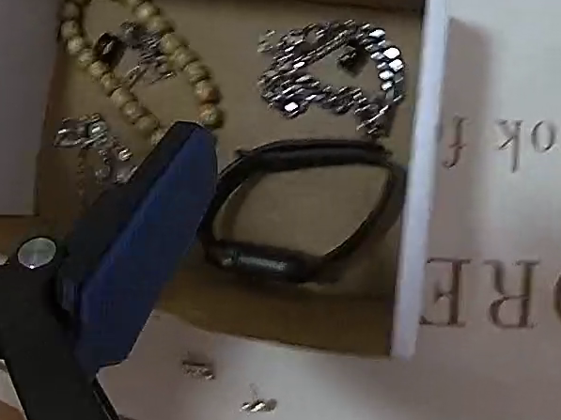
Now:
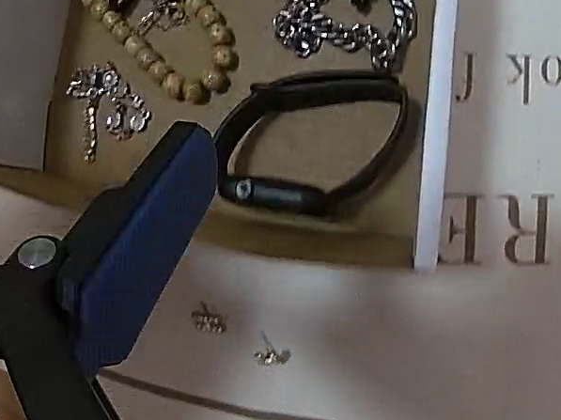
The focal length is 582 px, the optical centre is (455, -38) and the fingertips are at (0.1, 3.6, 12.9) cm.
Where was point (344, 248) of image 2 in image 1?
[327, 313]
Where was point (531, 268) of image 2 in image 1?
[514, 330]
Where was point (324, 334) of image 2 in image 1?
[308, 387]
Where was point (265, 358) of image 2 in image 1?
[253, 406]
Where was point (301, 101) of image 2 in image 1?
[286, 164]
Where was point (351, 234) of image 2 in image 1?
[335, 296]
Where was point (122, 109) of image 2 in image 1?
[110, 161]
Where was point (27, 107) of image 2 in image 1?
[17, 154]
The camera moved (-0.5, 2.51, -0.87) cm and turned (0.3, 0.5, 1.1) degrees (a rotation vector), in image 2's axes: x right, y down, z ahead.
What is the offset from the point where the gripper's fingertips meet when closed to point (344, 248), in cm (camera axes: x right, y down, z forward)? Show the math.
Same point in image 1: (327, 313)
Lens distortion: too large to triangulate
Depth ≈ 15.7 cm
Right of the camera ≈ -3.3 cm
Down from the camera ≈ 8.6 cm
From the fingertips = (right, down, depth) - fingertips = (-3.3, 8.6, 15.7) - (0.1, 3.6, 12.9) = (-3.4, 5.0, 2.8) cm
If I closed now, would that point be between the fingertips? no
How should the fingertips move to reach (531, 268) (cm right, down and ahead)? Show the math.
Same point in image 1: (514, 330)
Lens distortion: too large to triangulate
Depth ≈ 19.7 cm
Right of the camera ≈ 2.9 cm
Down from the camera ≈ 11.6 cm
From the fingertips = (right, down, depth) - fingertips = (2.9, 11.6, 19.7) - (0.1, 3.6, 12.9) = (2.8, 8.0, 6.8) cm
If I closed now, would that point be between the fingertips? no
